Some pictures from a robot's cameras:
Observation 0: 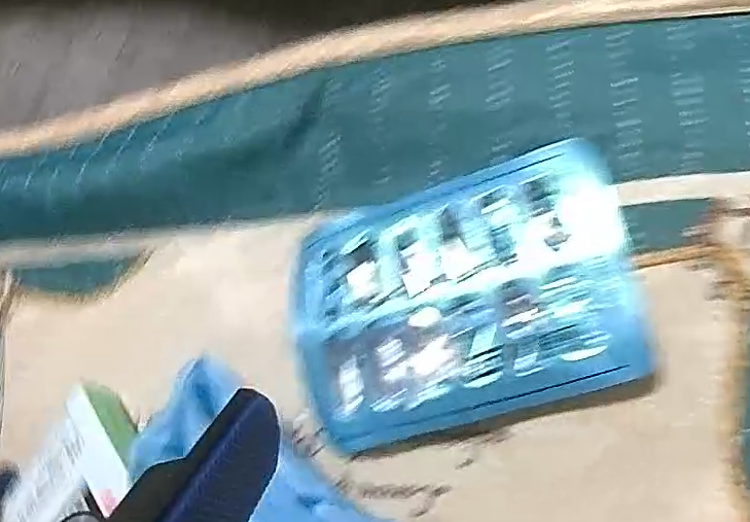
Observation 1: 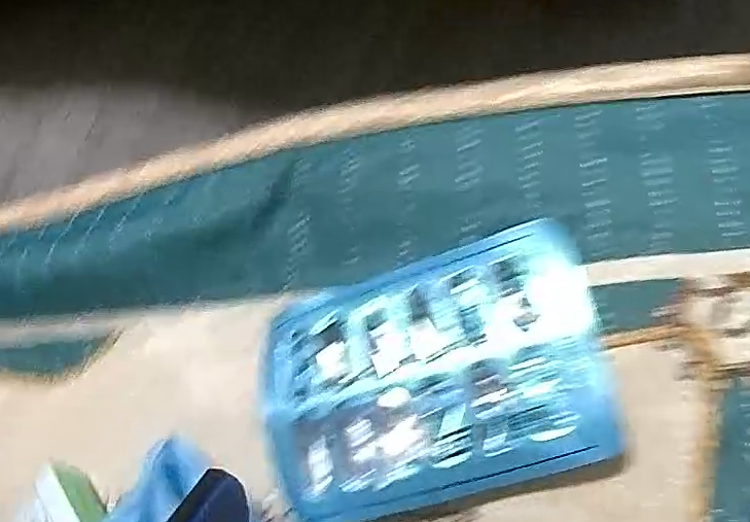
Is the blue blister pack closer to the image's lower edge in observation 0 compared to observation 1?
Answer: no
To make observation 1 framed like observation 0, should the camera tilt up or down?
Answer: down
